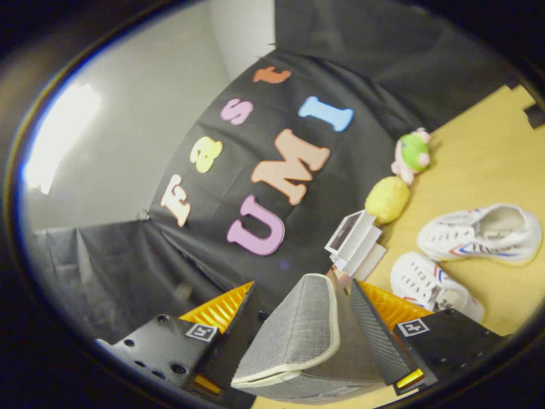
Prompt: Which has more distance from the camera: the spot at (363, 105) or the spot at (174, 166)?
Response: the spot at (174, 166)

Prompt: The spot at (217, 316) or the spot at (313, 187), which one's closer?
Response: the spot at (217, 316)

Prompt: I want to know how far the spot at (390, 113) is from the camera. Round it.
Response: approx. 76 cm

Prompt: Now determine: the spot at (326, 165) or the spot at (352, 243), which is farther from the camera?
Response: the spot at (326, 165)

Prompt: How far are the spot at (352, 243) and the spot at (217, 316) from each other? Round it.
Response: approx. 45 cm

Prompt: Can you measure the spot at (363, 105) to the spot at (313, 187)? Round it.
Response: approx. 62 cm

